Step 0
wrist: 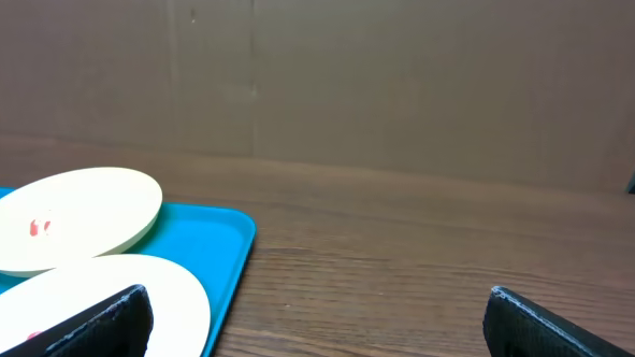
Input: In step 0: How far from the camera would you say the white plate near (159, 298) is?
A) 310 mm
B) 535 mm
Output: A
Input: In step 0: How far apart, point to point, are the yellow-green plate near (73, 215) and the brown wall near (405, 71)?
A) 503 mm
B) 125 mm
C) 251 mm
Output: A
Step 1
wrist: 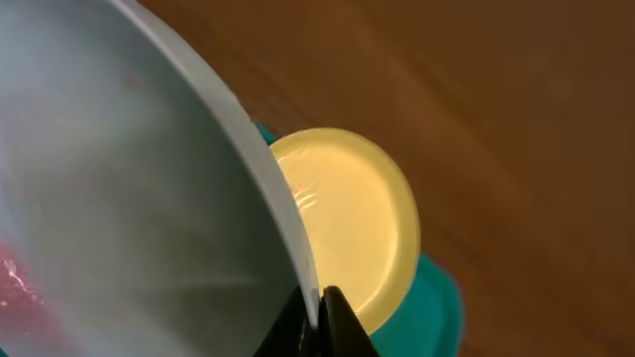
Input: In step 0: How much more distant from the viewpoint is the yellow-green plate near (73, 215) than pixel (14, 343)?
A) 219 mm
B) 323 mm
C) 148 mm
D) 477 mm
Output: C
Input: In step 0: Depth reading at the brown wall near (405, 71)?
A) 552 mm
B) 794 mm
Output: A
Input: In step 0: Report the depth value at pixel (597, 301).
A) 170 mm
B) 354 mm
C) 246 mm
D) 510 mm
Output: B
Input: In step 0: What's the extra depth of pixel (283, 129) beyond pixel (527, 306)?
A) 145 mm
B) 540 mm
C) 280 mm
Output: B
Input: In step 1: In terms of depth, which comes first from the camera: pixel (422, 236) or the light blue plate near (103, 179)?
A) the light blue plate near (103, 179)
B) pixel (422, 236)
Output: A
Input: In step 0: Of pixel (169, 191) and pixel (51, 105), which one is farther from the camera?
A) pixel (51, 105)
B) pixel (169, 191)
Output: A
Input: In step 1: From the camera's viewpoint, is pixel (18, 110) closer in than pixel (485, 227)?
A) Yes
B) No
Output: A
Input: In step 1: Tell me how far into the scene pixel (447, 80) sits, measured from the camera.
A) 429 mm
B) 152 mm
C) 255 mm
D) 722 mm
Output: A
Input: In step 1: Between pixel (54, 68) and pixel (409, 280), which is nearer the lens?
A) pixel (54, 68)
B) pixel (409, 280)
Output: A
